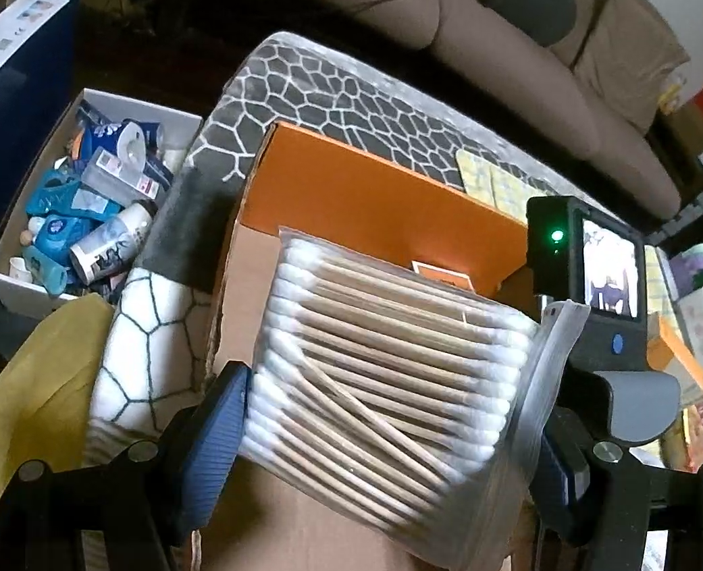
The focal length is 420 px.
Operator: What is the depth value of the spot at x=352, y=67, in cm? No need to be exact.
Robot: Approx. 46cm.
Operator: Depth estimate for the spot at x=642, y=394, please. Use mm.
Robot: Approx. 133mm.
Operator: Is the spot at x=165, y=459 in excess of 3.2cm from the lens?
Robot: Yes.
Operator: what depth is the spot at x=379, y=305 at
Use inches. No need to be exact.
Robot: Approx. 4in.
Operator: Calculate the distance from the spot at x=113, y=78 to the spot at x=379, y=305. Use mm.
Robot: Approx. 1054mm.
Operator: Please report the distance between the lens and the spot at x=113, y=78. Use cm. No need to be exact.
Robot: Approx. 81cm.
